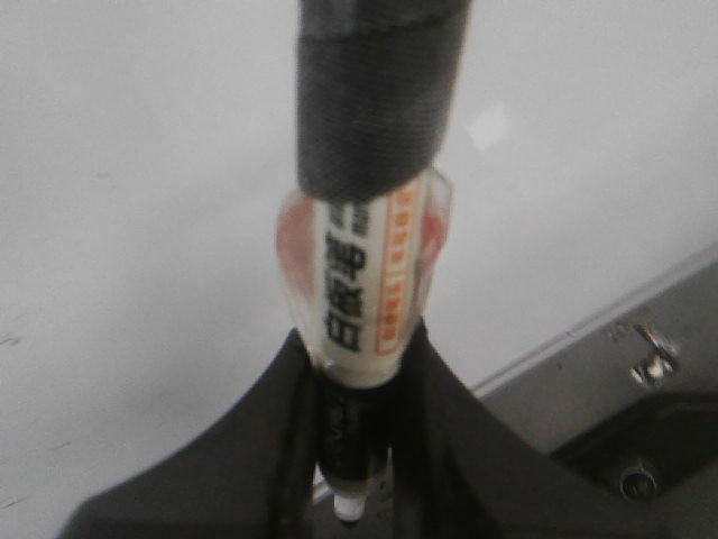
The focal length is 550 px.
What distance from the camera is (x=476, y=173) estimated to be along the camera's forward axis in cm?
26.7

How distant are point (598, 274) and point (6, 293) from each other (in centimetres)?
31.9

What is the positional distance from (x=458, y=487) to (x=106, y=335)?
214 millimetres

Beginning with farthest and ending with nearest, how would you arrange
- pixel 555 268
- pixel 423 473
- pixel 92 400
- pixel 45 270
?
pixel 555 268 → pixel 92 400 → pixel 45 270 → pixel 423 473

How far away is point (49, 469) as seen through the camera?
0.909 feet

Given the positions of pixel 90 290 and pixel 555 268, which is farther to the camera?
pixel 555 268

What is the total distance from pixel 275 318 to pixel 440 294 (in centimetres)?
9.5

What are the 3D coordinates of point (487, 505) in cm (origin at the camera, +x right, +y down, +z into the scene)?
(1.4, 2.9, 6.2)

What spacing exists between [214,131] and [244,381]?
143 millimetres

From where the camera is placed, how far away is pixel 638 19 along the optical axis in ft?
0.803

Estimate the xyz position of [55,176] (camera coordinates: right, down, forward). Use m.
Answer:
(-0.108, -0.024, 0.197)

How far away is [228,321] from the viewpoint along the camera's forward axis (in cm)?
26.5

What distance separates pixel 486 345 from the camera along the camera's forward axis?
0.354m

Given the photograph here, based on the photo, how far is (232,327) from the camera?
268 mm

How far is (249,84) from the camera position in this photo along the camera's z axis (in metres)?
0.203

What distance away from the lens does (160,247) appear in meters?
0.229

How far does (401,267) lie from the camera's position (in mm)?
79

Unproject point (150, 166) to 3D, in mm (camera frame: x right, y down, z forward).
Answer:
(-78, -29, 207)

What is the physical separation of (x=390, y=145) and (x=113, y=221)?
0.586ft

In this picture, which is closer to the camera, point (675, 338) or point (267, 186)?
point (267, 186)

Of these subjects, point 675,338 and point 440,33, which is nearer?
point 440,33

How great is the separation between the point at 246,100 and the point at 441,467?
0.539 ft

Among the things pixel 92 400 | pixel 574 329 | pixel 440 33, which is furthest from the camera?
pixel 574 329
